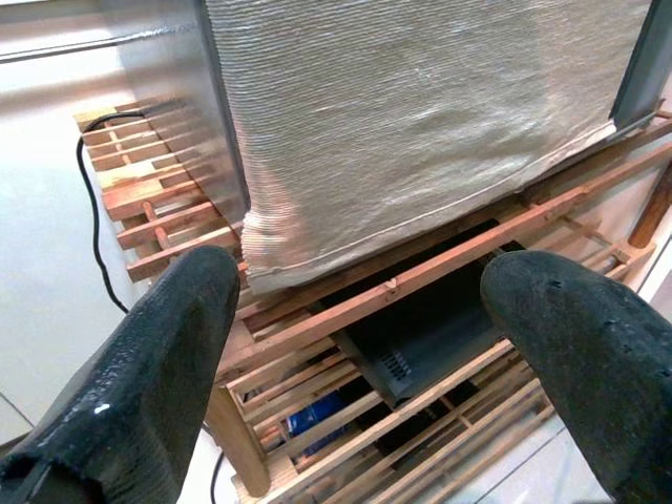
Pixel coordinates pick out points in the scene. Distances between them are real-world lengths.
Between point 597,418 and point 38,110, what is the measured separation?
661 millimetres

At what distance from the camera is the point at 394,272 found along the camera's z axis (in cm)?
30.1

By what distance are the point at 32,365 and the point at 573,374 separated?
87.8cm

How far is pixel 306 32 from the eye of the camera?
179 millimetres

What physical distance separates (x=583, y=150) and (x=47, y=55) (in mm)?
591

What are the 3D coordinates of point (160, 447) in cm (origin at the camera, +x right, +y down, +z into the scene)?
(-2.6, 3.0, 6.3)

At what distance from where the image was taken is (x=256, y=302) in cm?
26.7

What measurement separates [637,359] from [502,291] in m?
0.04

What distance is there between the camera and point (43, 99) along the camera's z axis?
0.54 m

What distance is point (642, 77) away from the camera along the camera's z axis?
0.35m

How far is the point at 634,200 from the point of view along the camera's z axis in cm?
57.5

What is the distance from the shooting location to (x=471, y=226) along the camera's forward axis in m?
0.34

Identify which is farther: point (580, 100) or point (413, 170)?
point (580, 100)

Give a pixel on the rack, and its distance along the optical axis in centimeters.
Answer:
(421, 273), 29.0 centimeters

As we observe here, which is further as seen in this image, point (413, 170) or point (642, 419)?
point (413, 170)

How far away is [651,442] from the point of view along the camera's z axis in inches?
2.33

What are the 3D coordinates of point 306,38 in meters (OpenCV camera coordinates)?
(-0.012, -0.089, 0.181)

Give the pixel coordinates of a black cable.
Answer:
(96, 218)

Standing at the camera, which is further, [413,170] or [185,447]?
[413,170]
